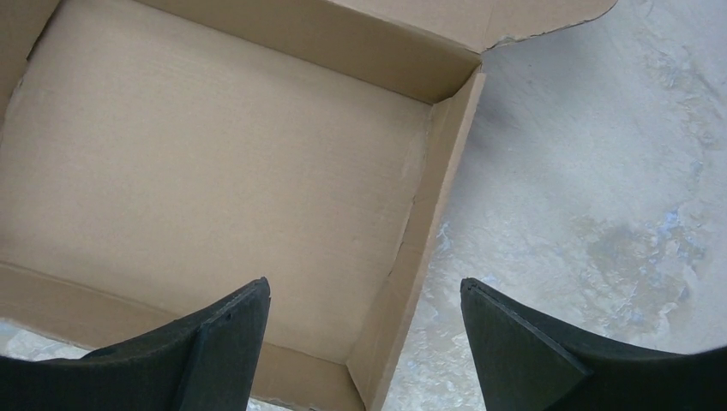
**Question:** More than 0.4 meters between the camera and the spot at pixel (x=142, y=233)? Reply YES or NO.
**Answer:** NO

**Question:** What depth would a depth sensor at the camera report for the spot at pixel (x=465, y=93)? Tell me briefly.
**Answer:** 0.198 meters or so.

**Question:** Say the depth of the spot at pixel (x=543, y=279). Tell me briefly.
**Answer:** 0.251 meters.

